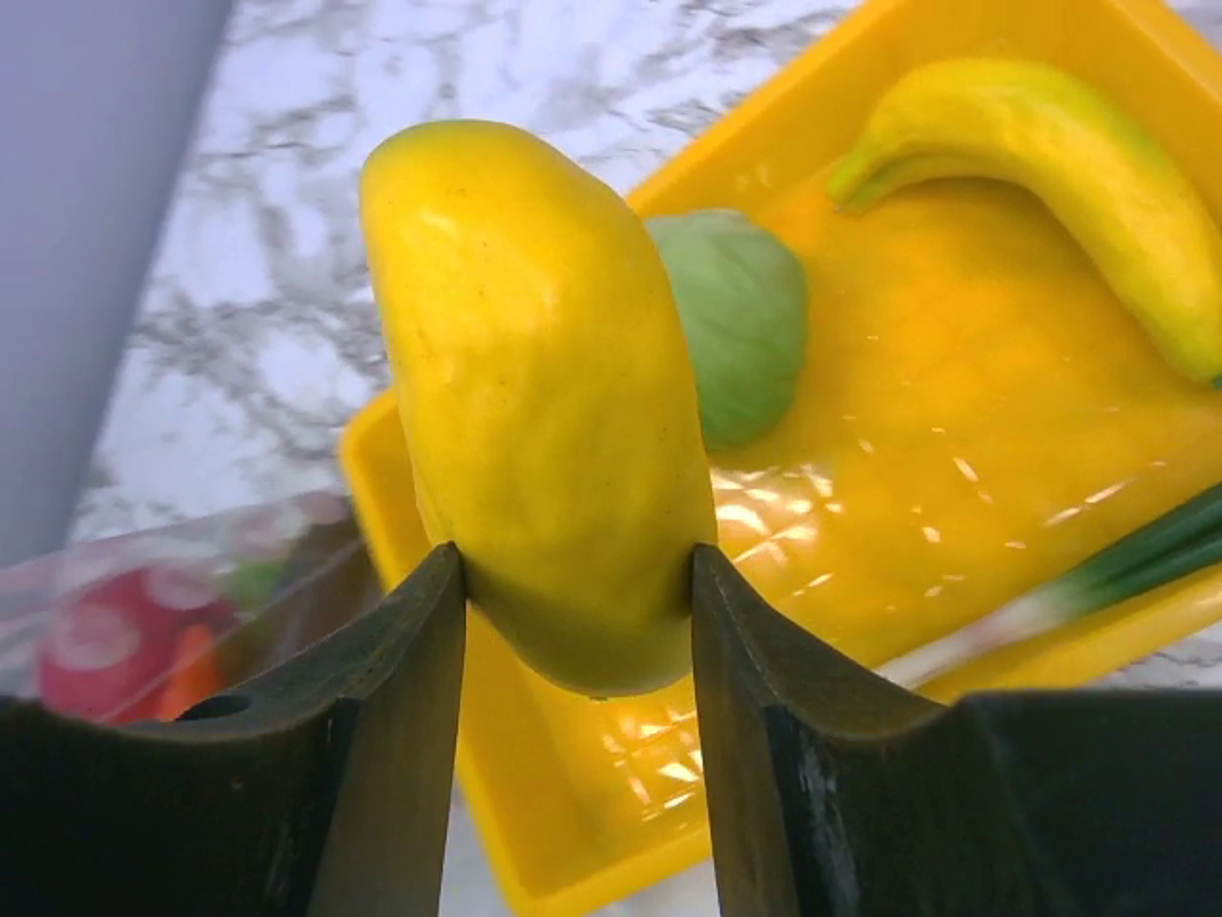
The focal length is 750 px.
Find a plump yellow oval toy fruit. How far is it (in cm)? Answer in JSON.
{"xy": [545, 386], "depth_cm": 12.1}
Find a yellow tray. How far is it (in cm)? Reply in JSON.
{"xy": [583, 791], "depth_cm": 35.0}
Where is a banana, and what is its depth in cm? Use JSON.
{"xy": [1020, 123], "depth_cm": 24.8}
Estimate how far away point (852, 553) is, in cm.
31.6
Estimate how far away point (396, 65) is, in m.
0.490
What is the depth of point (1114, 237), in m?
0.235
